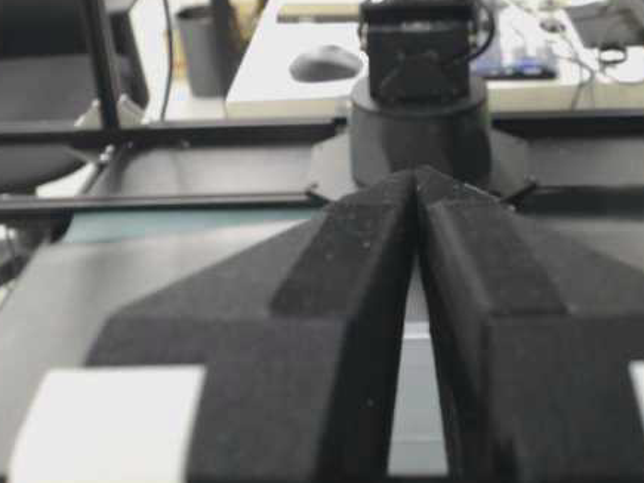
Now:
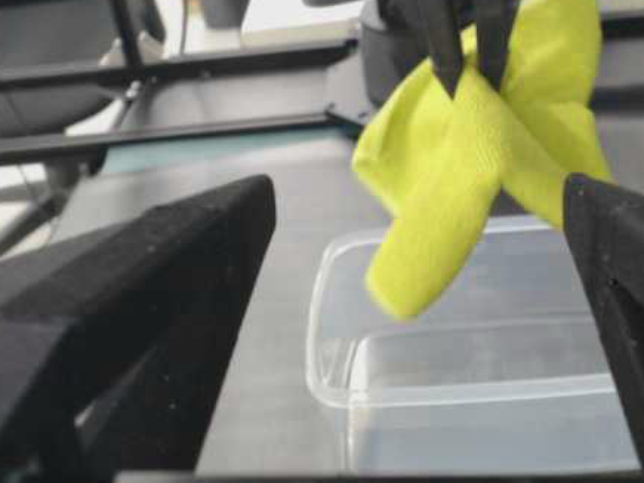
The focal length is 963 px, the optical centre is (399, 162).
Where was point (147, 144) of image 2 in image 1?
[116, 213]
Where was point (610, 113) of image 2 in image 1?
[606, 214]
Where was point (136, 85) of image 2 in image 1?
[111, 149]
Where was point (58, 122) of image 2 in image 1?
[25, 182]
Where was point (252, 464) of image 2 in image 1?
out of view
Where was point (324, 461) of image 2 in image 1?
out of view
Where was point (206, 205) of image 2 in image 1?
on the gripper
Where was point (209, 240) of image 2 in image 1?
on the gripper
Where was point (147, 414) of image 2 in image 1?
on the gripper
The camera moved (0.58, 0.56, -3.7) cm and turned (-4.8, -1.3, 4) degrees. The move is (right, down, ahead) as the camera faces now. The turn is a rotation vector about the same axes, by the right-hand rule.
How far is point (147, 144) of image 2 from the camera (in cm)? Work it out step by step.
Match in image 1: (116, 213)
Lens distortion: small
Corrected for the turn = (116, 213) rotated by (4.8, 1.3, -4) degrees = (141, 151)
Shift in y = 151 - 144 = 7 px, too small to triangulate
Depth ~ 77.5 cm
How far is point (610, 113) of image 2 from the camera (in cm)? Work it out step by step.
Match in image 1: (606, 214)
Lens distortion: small
Corrected for the turn = (606, 214) rotated by (4.8, 1.3, -4) degrees = (629, 118)
Shift in x = 629 - 610 = 19 px
Pixels from centre = 629 - 399 = 230 px
Depth = (focal length * move right - pixels from centre * move ahead) / shift = (963 * 0.58 - 230 * (-3.7)) / 19 = (558.54 - (-851)) / 19 = 1409.54 / 19 = 74.2 cm
